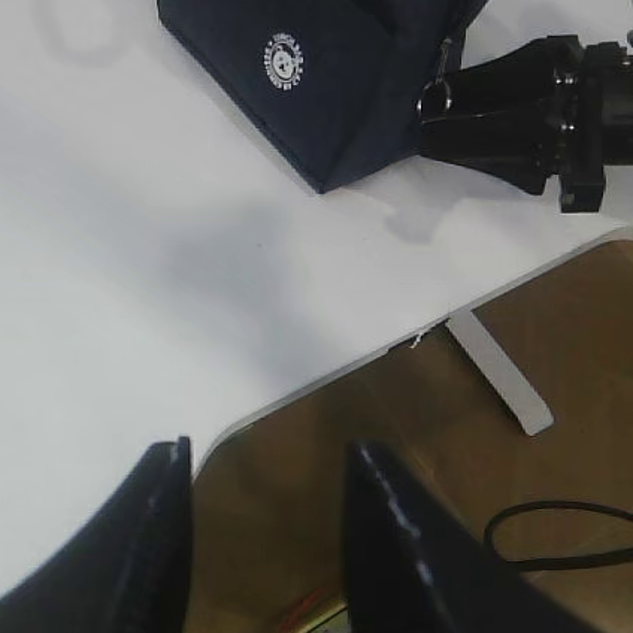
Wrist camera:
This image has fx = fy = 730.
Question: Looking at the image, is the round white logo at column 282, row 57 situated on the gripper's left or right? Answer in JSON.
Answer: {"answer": "right"}

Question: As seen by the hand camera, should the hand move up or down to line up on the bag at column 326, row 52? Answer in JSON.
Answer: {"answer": "up"}

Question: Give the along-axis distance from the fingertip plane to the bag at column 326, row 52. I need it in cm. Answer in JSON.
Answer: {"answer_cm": 36.4}

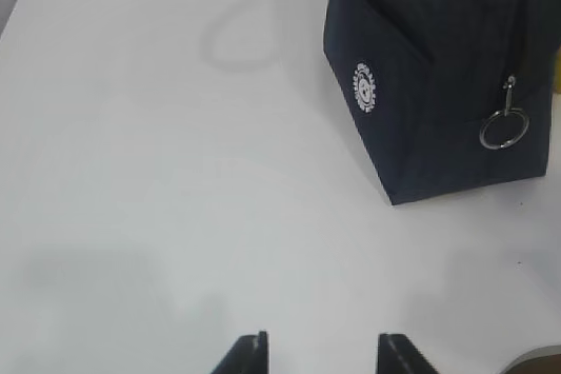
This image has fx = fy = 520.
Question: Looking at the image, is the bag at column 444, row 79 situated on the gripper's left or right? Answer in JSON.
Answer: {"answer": "right"}

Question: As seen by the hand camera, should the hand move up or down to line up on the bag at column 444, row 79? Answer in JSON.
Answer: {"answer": "up"}

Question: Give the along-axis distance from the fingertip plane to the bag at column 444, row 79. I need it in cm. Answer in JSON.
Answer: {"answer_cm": 20.5}

